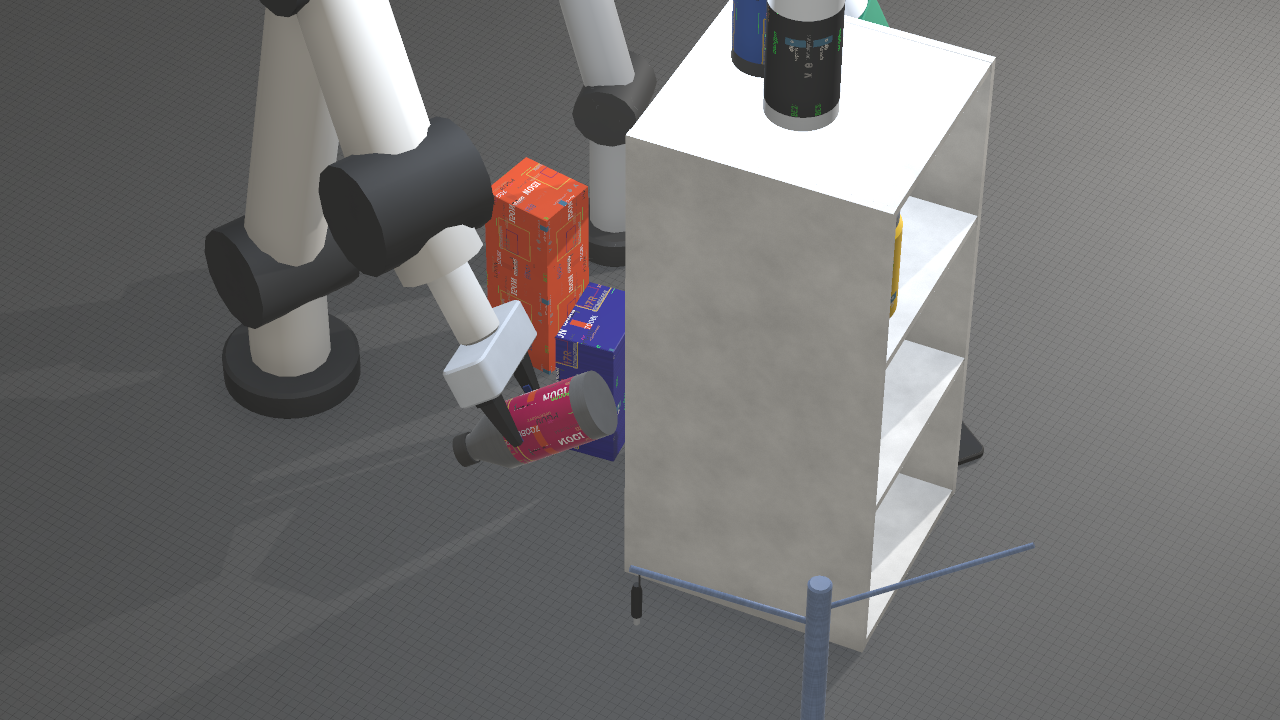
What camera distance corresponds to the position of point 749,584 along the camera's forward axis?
3.237m

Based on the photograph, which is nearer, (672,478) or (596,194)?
(672,478)

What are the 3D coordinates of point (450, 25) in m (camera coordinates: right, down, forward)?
(-0.220, -0.388, 3.960)

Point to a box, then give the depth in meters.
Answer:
(538, 250), 3.409 meters

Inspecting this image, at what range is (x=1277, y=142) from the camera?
3805 millimetres

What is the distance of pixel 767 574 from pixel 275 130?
622 millimetres

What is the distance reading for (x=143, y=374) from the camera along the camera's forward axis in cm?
351.2

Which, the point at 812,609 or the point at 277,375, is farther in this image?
the point at 277,375

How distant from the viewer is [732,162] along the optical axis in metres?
2.917

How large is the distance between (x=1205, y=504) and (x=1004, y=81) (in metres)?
0.701

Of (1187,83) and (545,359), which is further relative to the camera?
(1187,83)

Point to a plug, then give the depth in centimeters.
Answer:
(636,603), 290.9 centimeters

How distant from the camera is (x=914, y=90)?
299.4cm

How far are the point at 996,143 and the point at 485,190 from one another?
0.955 m

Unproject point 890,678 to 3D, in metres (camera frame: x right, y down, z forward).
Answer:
(0.235, 0.299, 3.202)

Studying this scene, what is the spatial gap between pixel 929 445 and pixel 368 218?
67.7cm

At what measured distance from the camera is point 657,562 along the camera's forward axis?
10.744ft

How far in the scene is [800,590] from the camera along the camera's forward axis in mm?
3210

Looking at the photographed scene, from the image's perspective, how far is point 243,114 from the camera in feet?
12.579
